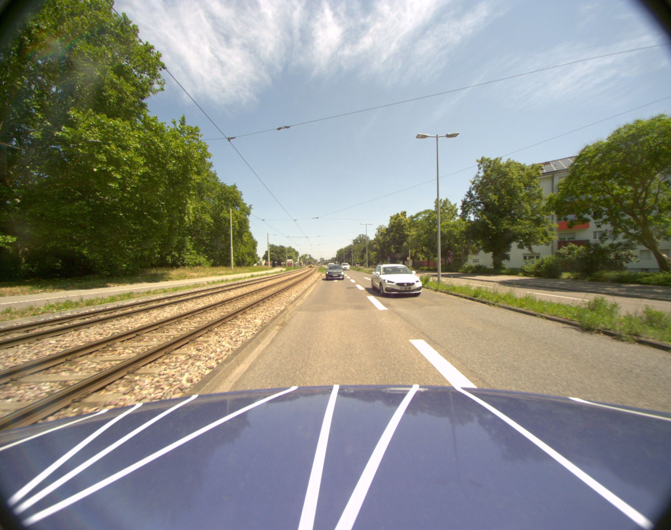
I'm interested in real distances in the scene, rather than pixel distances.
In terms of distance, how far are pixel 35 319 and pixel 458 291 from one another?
14.1 m

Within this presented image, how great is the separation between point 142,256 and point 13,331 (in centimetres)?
2294

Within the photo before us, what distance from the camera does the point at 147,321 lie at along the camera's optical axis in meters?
6.68

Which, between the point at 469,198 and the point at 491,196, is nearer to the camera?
the point at 491,196

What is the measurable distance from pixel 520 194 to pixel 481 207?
3.91 meters

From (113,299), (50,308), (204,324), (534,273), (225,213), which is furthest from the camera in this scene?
(225,213)

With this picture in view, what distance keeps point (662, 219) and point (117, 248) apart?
3585cm

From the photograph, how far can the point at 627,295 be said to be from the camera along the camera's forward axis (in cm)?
930

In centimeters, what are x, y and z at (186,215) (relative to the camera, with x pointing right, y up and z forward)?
(-1442, 494, 2255)

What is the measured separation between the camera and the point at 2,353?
413cm

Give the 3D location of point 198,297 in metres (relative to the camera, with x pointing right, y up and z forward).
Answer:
(-7.01, -1.52, 11.93)

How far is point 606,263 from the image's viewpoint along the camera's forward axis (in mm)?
17707

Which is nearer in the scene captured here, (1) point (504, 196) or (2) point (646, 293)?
(2) point (646, 293)

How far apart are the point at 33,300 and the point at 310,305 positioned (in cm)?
1121

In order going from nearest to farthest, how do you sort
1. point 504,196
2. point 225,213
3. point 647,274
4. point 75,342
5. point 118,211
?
point 75,342
point 647,274
point 118,211
point 504,196
point 225,213

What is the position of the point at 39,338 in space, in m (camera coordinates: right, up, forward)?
(-6.83, -1.64, 5.42)

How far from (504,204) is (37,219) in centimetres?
3756

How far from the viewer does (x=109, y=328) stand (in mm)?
6040

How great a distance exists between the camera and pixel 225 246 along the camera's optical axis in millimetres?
42773

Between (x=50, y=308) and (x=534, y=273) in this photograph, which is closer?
(x=50, y=308)

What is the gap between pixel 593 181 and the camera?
17396 millimetres

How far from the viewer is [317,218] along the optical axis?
73.0ft

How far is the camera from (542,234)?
80.0ft
